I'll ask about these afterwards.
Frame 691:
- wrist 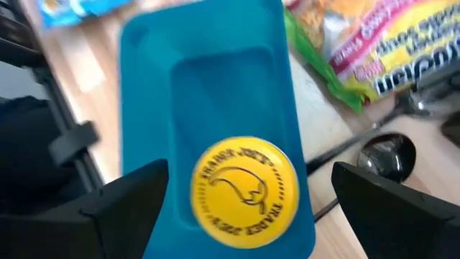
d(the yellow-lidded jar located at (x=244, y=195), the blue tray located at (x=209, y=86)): 15.5 centimeters.
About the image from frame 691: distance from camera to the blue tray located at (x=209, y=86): 23.4 centimeters.
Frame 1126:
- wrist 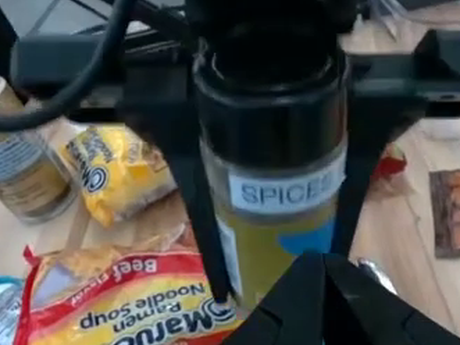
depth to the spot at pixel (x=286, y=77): 11.6 centimeters.
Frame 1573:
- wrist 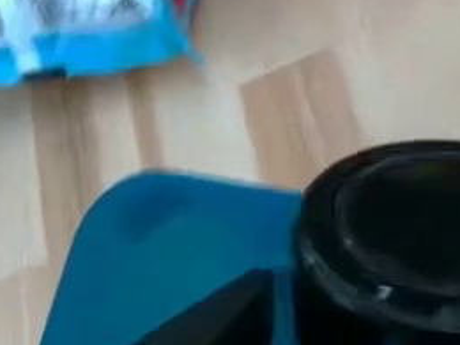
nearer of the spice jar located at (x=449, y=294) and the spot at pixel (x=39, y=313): The spice jar located at (x=449, y=294).
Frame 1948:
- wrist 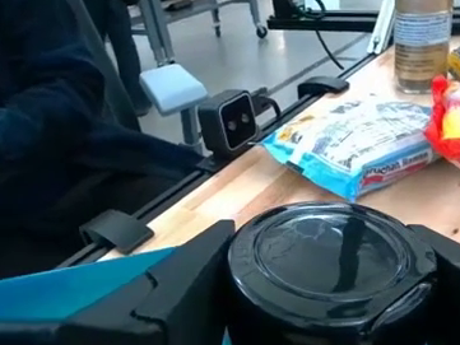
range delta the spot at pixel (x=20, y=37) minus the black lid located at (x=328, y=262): 49.6 centimeters.
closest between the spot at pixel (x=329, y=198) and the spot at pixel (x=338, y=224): The spot at pixel (x=338, y=224).
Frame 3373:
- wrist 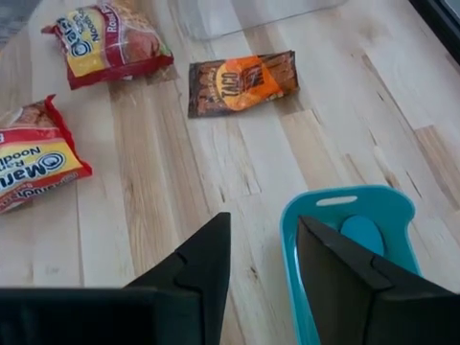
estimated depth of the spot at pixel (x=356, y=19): 39.6 centimeters.
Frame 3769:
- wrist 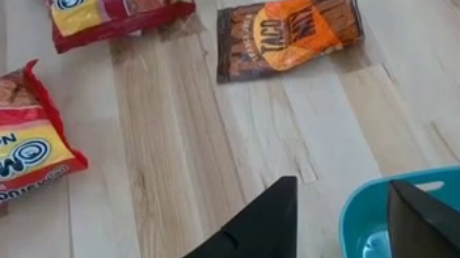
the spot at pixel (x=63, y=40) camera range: 35.4 centimeters.
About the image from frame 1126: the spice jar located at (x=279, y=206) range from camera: 12.7 centimeters.
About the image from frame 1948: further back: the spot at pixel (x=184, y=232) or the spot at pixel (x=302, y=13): The spot at pixel (x=302, y=13).
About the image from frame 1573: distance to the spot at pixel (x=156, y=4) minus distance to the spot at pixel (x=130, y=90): -3.5 centimeters.
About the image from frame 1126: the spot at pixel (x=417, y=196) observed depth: 31.4 centimeters.
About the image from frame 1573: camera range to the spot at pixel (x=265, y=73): 21.5 centimeters.
